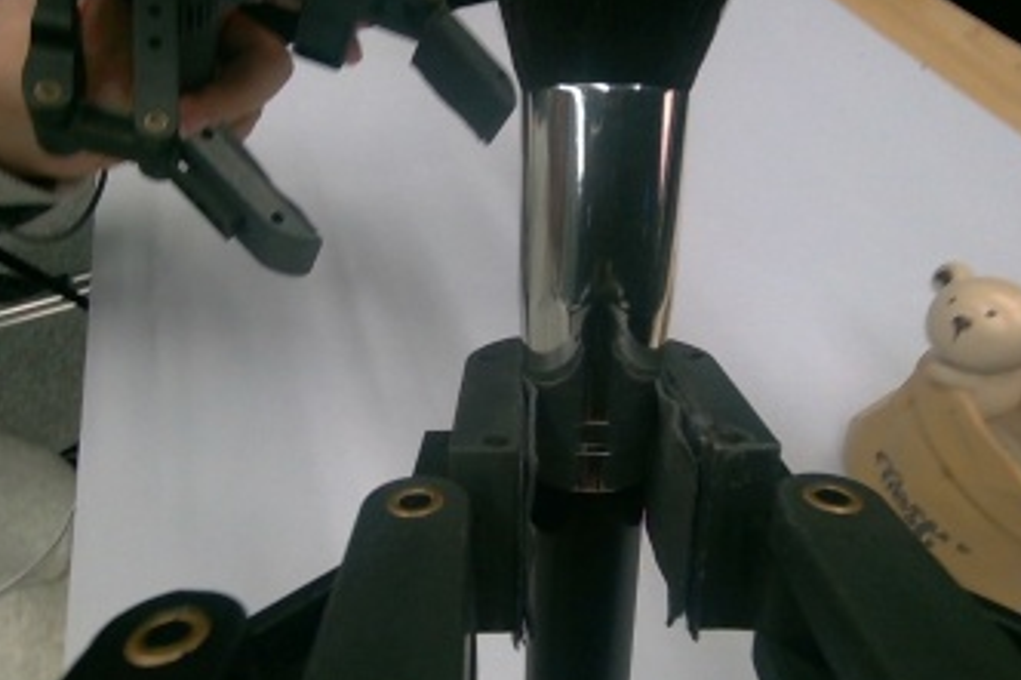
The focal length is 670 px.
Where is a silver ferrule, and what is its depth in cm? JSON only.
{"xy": [604, 127], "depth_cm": 7.7}
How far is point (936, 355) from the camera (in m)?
0.190
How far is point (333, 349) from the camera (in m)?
0.305
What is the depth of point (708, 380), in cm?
9.1
